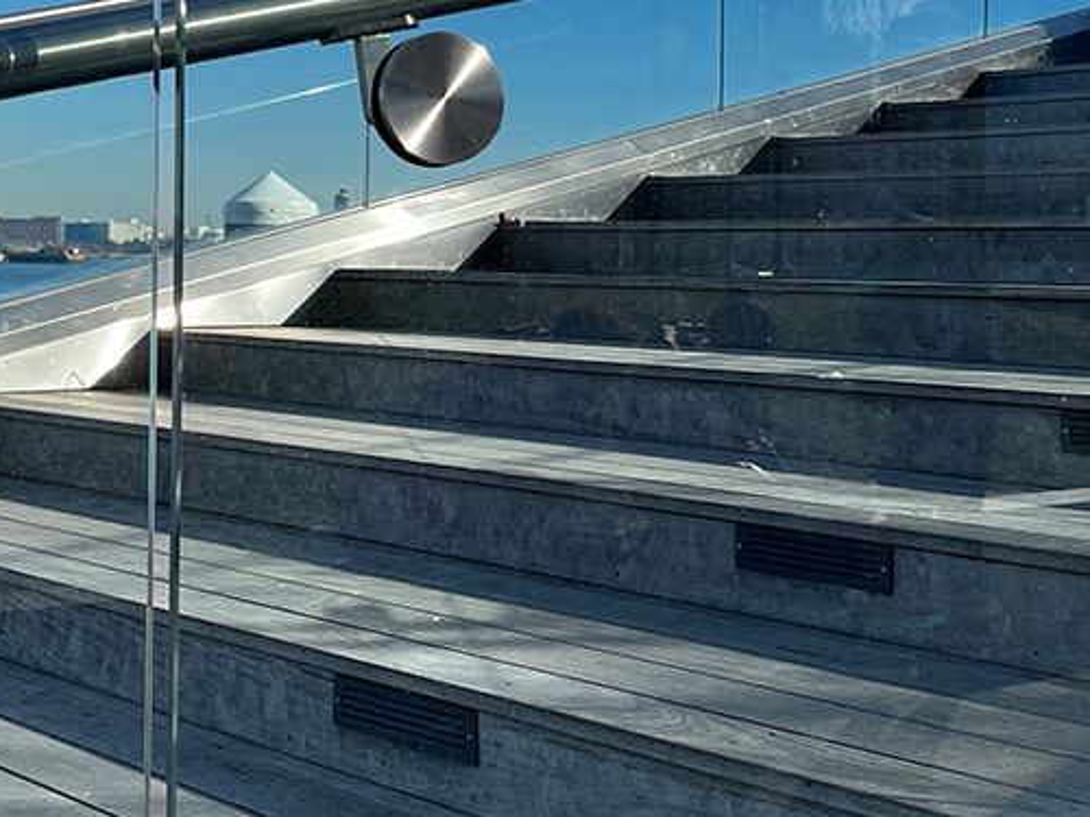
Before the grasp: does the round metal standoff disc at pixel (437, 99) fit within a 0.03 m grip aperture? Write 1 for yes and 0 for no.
0
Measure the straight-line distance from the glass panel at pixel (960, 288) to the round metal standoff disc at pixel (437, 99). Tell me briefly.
About 0.38 m apart.
